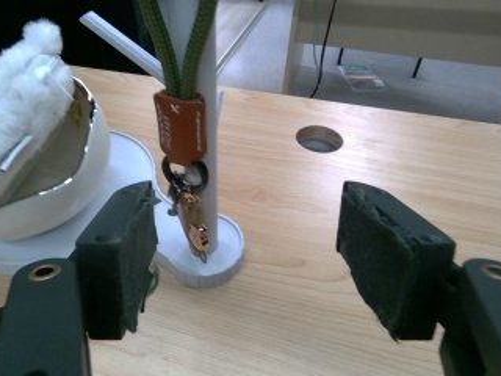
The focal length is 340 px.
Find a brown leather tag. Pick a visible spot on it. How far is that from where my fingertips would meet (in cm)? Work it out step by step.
Where the fingertips would meet: pixel (246, 207), depth ≈ 11.2 cm
Brown leather tag: pixel (180, 113), depth ≈ 15.5 cm
Forward = object depth - fingertip depth = 15.5 - 11.2 = 4.3 cm
Right of the fingertips ≈ -2.7 cm
Down from the fingertips ≈ -4.0 cm
Distance = sqrt(forward^2 + right^2 + down^2) = sqrt(4.3^2 + (-2.7)^2 + (-4.0)^2) = 6.5 cm
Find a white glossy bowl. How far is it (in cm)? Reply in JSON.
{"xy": [58, 188], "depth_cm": 21.3}
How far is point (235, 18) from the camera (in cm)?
254.1
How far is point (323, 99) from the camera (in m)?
1.670
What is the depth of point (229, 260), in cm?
23.8
